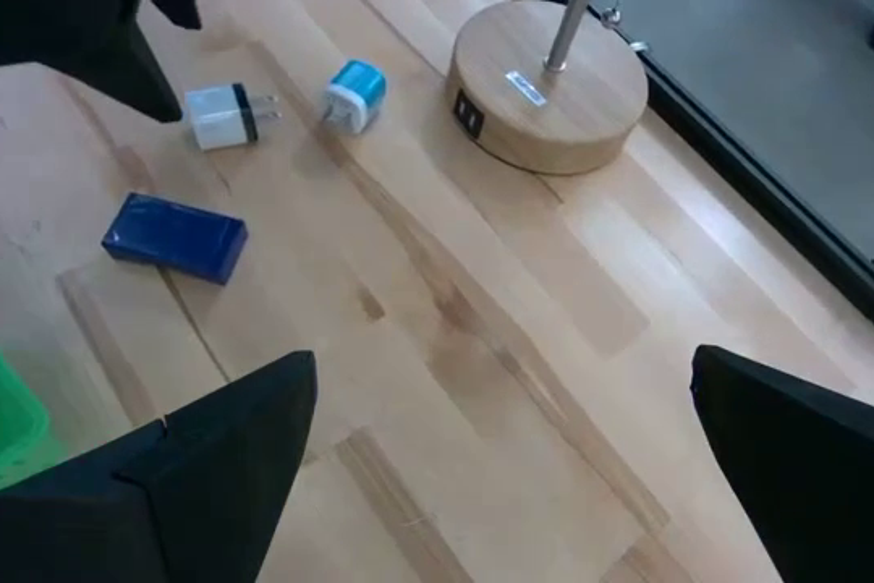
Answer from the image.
From the image, estimate how long the dark blue block seen at column 165, row 234 really is.
roughly 6.4 cm

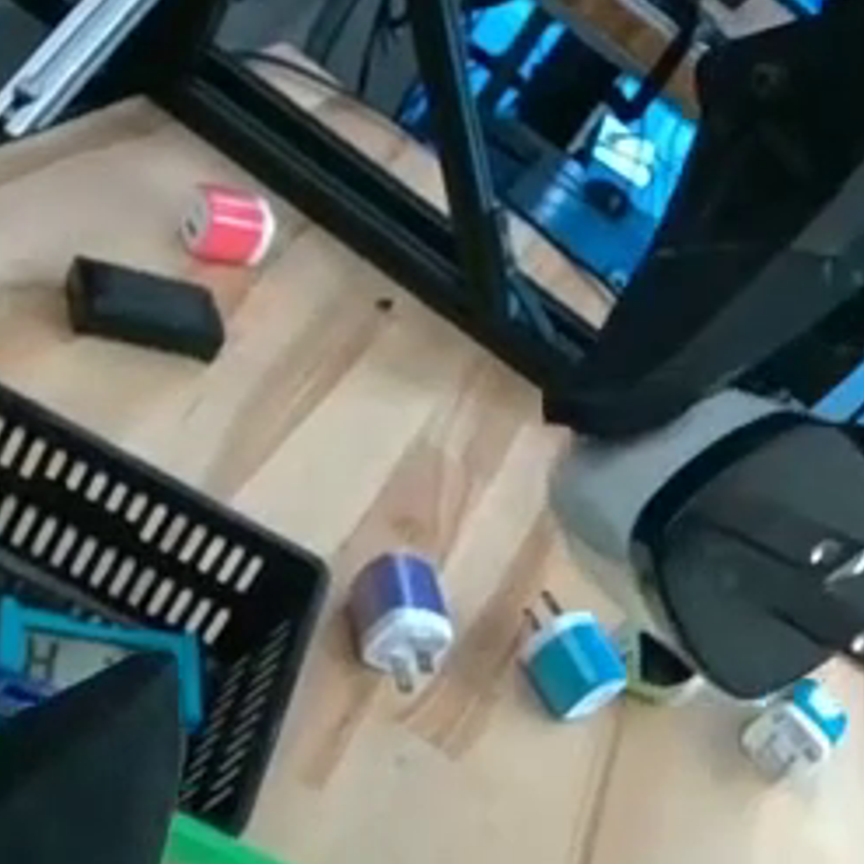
From the image, estimate how long the blue-and-white plug seen at column 400, row 617 really is.
roughly 5.0 cm

